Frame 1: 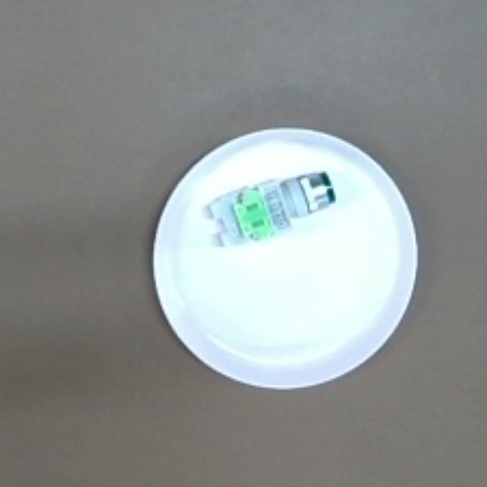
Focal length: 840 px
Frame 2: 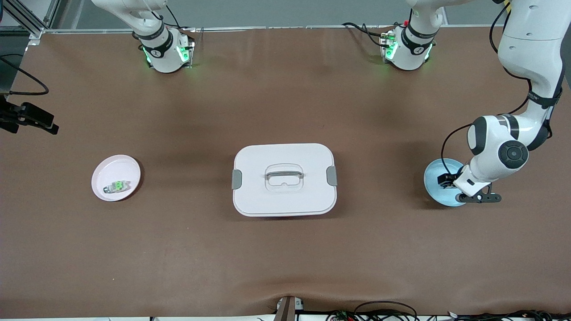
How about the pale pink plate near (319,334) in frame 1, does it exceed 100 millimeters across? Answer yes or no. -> yes
